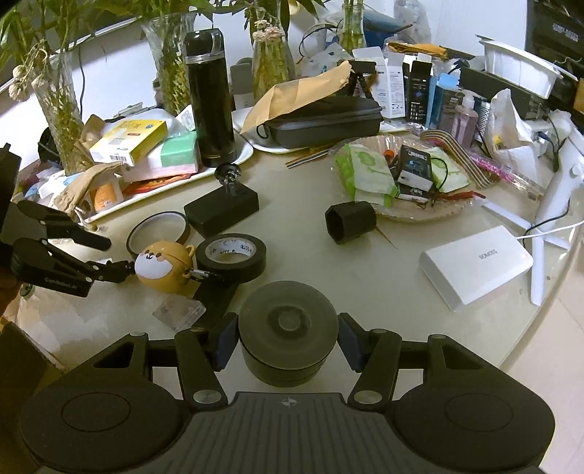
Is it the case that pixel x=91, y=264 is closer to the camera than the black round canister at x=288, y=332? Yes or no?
No
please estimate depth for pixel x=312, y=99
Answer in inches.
Relative to the camera, pixel x=312, y=99 sits at a depth of 14.1 in.
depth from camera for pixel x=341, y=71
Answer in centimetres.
The range from the camera to pixel x=341, y=71 is 37.1 cm.
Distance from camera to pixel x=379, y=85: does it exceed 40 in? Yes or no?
No
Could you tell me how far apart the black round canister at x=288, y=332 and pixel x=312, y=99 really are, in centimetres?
A string stretched from the black round canister at x=288, y=332 to pixel x=312, y=99 would measure 35.8 cm.
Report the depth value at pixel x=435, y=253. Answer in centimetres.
The z-distance from the camera to pixel x=435, y=253 is 26.7 cm.
